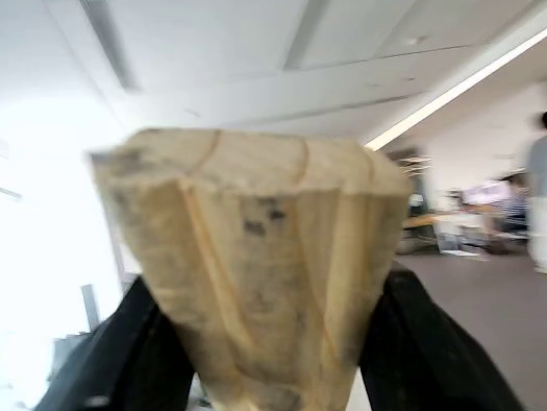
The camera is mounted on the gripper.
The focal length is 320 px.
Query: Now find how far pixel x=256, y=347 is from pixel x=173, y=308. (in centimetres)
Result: 1.9 cm
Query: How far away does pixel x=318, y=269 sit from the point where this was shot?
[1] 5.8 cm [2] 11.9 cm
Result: 1
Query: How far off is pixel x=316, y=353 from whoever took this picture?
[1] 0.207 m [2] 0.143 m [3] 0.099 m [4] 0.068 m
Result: 4
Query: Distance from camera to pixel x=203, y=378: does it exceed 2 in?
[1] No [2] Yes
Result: 2
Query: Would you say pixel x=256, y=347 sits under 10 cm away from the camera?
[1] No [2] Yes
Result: 2
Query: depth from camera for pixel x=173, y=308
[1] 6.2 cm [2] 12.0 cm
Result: 1
